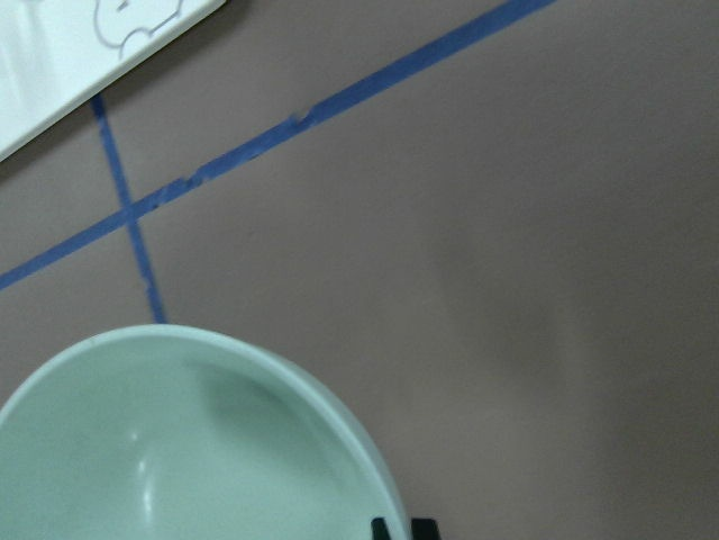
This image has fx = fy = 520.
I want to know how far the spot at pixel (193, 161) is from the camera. Approximately 29.3 centimeters
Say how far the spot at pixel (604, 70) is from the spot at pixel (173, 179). Approximately 22.7 centimeters
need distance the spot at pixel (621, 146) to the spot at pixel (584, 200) Approximately 2.4 centimeters
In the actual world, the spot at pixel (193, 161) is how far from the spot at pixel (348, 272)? Approximately 11.4 centimeters
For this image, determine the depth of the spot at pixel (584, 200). Approximately 21.1 centimeters
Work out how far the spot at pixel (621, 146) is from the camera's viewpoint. Approximately 20.4 centimeters
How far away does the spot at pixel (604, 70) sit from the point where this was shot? Approximately 20.5 centimeters
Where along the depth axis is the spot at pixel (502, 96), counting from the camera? Approximately 22.2 centimeters
